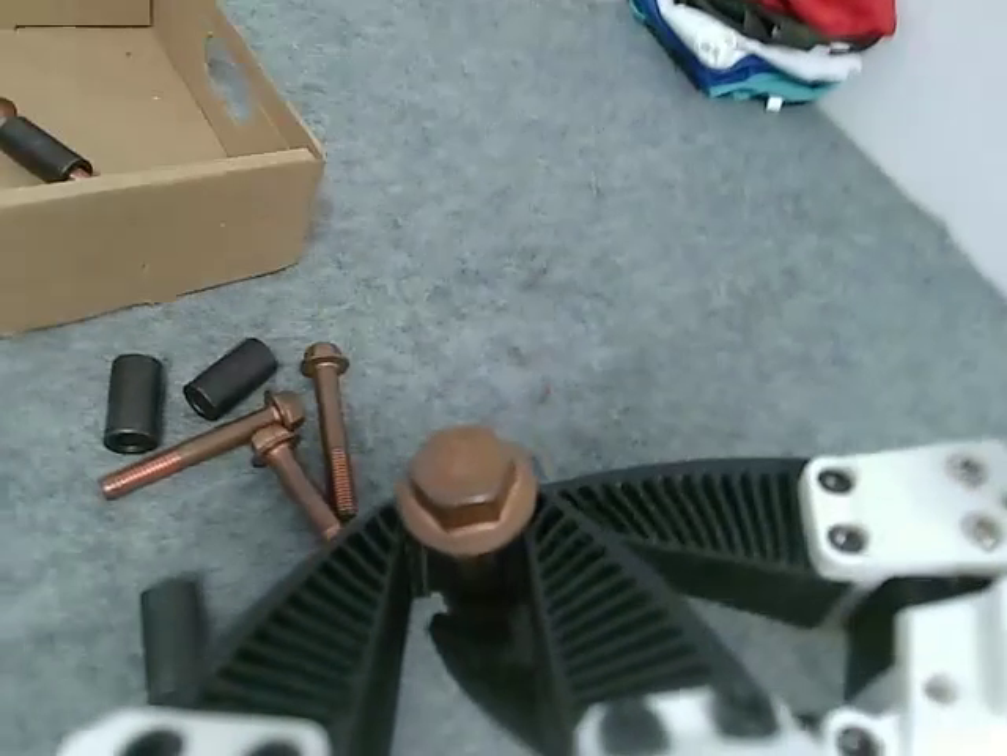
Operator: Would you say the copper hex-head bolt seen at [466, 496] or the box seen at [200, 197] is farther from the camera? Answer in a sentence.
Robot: Between the copper hex-head bolt seen at [466, 496] and the box seen at [200, 197], the greater distance from the camera belongs to the box.
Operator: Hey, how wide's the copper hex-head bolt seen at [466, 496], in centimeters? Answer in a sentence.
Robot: The span of the copper hex-head bolt seen at [466, 496] from edge to edge is 2.0cm.
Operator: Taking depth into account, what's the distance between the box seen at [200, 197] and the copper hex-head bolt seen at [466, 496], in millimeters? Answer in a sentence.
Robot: A string stretched from the box seen at [200, 197] to the copper hex-head bolt seen at [466, 496] would measure 212mm.
